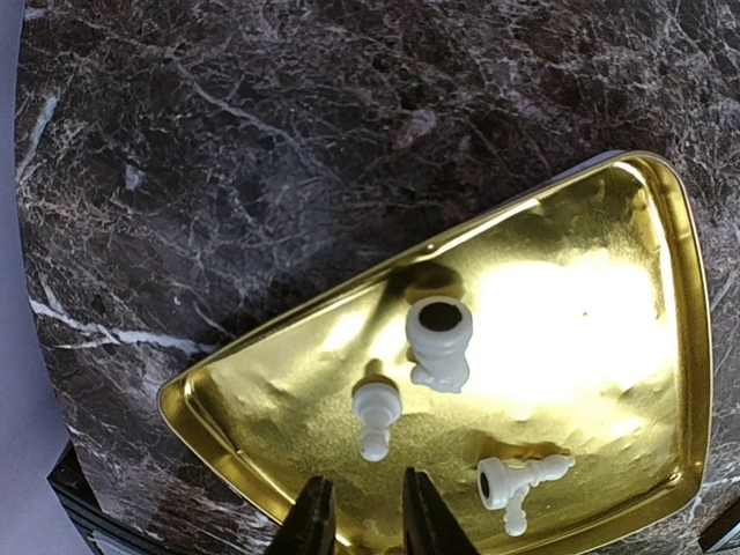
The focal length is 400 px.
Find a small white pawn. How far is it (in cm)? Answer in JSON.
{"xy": [437, 323], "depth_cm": 9.8}
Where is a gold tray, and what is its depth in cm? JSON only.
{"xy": [579, 278], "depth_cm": 9.7}
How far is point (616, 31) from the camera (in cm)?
7.1
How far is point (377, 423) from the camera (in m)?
0.11
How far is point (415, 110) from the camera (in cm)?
8.8
